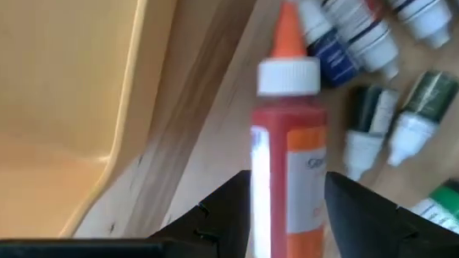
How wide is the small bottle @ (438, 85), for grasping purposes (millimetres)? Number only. 18
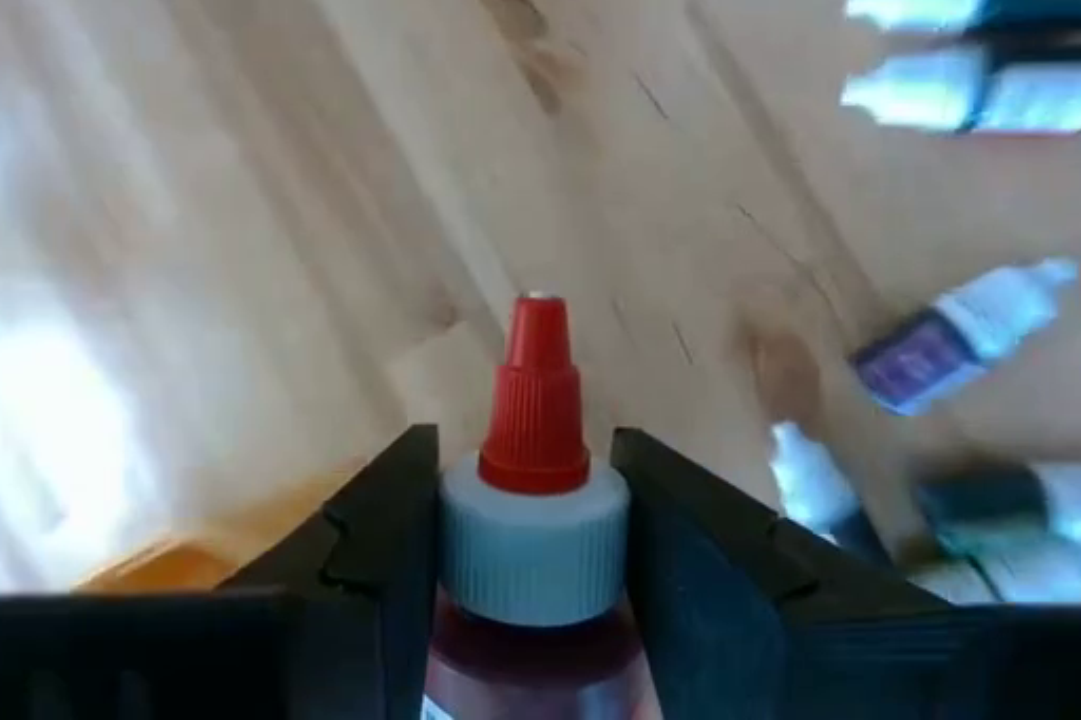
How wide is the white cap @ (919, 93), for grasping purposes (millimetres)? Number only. 16
